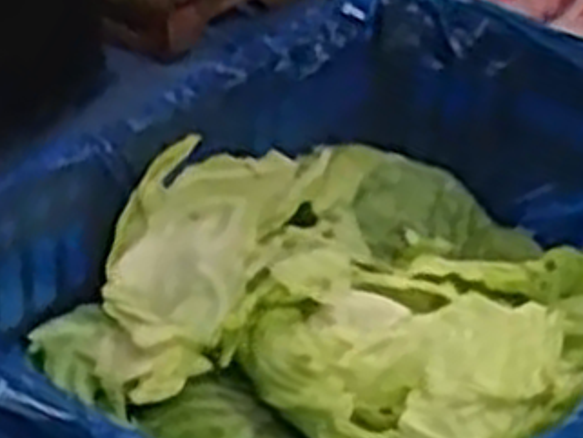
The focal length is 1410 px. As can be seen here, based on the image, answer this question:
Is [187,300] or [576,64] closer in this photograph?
[187,300]

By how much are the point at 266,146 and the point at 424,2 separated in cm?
15.1

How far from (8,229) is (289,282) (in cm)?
15.1

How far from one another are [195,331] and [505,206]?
0.963 ft

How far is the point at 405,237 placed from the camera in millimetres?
842

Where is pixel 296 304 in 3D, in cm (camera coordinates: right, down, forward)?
(0.3, 4.4, 73.3)

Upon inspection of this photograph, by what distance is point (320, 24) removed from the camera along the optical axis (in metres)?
0.91

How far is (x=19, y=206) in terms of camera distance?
74.9 cm

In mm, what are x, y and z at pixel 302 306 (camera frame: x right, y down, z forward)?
(6, 45, 731)

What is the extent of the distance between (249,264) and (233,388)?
0.07 m

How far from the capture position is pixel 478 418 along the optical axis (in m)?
0.72

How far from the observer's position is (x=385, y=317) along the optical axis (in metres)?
0.74

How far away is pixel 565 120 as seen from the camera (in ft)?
2.94

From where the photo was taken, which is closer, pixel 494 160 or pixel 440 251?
pixel 440 251

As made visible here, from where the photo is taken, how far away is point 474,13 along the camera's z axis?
2.936 feet

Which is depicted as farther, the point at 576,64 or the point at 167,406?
the point at 576,64

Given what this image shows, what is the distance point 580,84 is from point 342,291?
0.24 meters

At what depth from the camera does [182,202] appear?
0.82m

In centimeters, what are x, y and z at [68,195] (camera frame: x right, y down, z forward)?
(-11.9, -1.3, 76.8)

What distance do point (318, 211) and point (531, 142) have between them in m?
0.18

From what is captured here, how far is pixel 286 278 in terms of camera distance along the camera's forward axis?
2.376 feet
